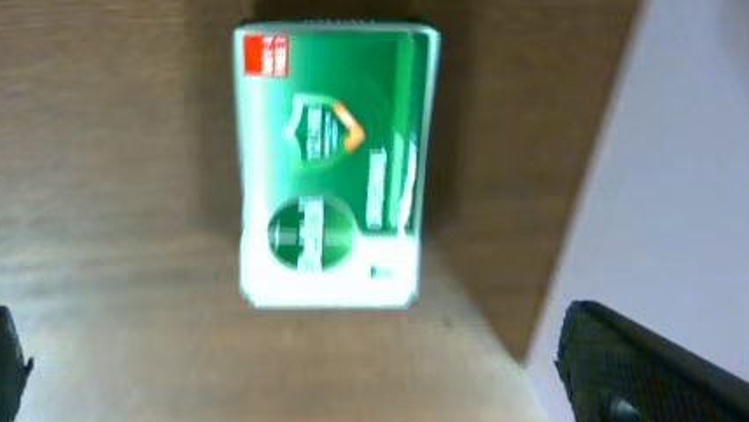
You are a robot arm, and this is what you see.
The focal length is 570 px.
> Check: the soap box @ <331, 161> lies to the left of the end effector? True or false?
False
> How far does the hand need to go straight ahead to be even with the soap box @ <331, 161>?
Approx. 2.8 inches.
